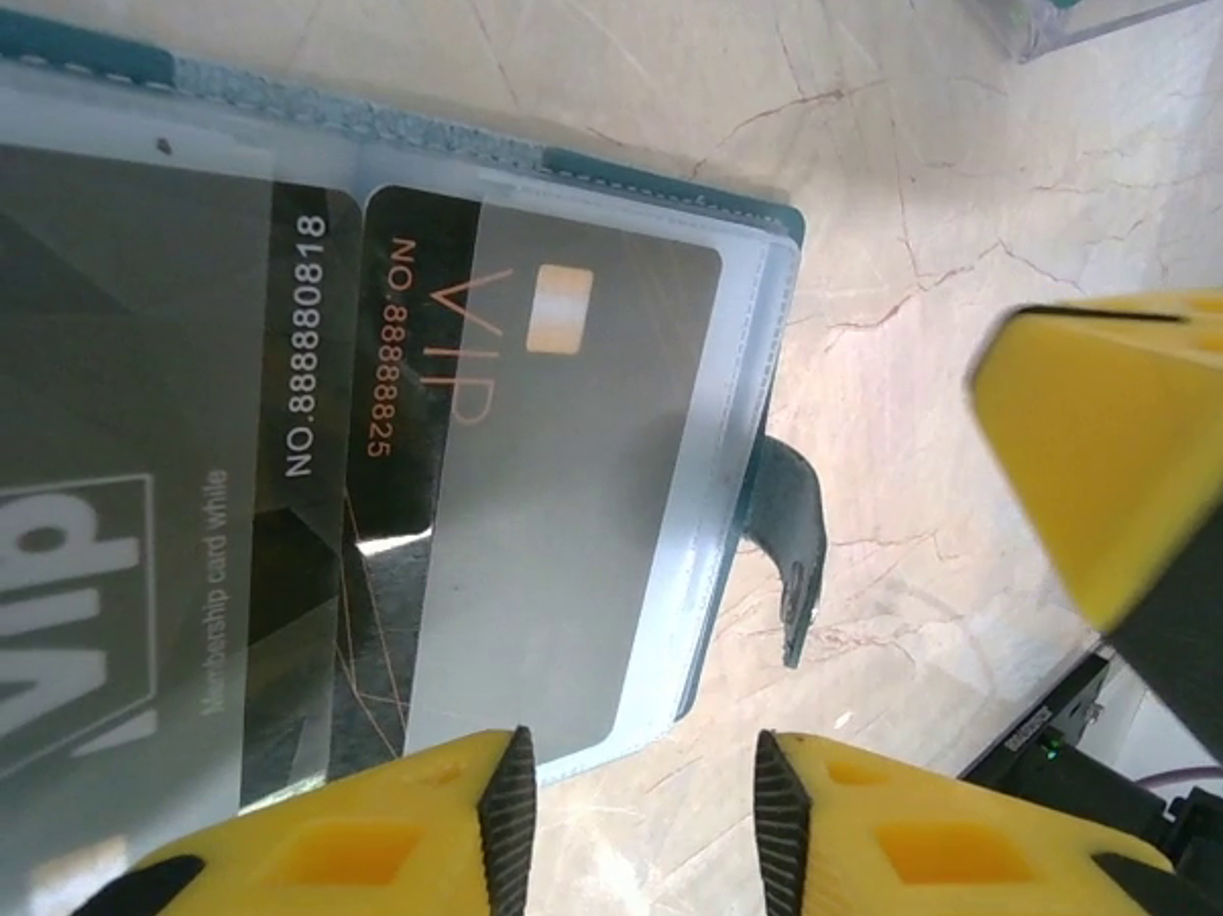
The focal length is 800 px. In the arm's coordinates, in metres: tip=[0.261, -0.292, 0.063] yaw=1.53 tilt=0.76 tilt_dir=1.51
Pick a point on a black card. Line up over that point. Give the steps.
Black card: at (143, 570)
Where the gripper would land: (485, 641)
Gap right in the image ≈ -0.037 m
Gap up in the image ≈ 0.030 m
Image right, in the arm's axes = (cos(yaw), sin(yaw)) = (cos(1.53), sin(1.53)) = (0.041, 0.999)
Image up, in the arm's axes = (-sin(yaw), cos(yaw)) = (-0.999, 0.041)
Move = gap right · image right + gap up · image up = -0.037 · (0.041, 0.999) + 0.030 · (-0.999, 0.041) = (-0.031, -0.036) m
Goal = tip + move = (0.261, -0.292) + (-0.031, -0.036) = (0.230, -0.328) m
Length of the move = √((-0.031)² + (-0.036)²) = 0.048 m
Lined up already (within 0.02 m)? 0.048 ≥ 0.02, so no
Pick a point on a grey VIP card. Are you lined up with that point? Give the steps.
Grey VIP card: at (550, 489)
Where the gripper would land: (485, 641)
Gap right in the image ≈ 0.012 m
Gap up in the image ≈ 0.021 m
Image right, in the arm's axes = (cos(yaw), sin(yaw)) = (cos(1.53), sin(1.53)) = (0.041, 0.999)
Image up, in the arm's axes = (-sin(yaw), cos(yaw)) = (-0.999, 0.041)
Move = gap right · image right + gap up · image up = 0.012 · (0.041, 0.999) + 0.021 · (-0.999, 0.041) = (-0.020, 0.013) m
Goal = tip + move = (0.261, -0.292) + (-0.020, 0.013) = (0.241, -0.279) m
Length of the move = √((-0.020)² + 0.013²) = 0.024 m
Lined up (within 0.02 m)? 0.024 ≥ 0.02, so no
